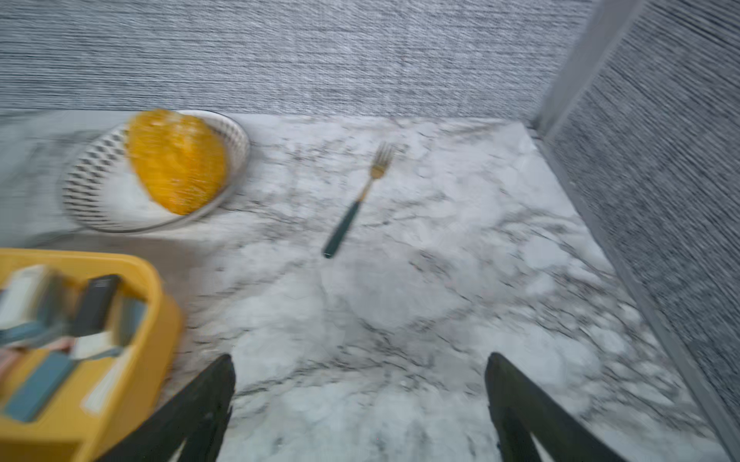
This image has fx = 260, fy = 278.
Q: How far are the pincers' tips from the shallow yellow plastic storage box at x=68, y=434? In mm, please. Leave out the unit.
A: 267
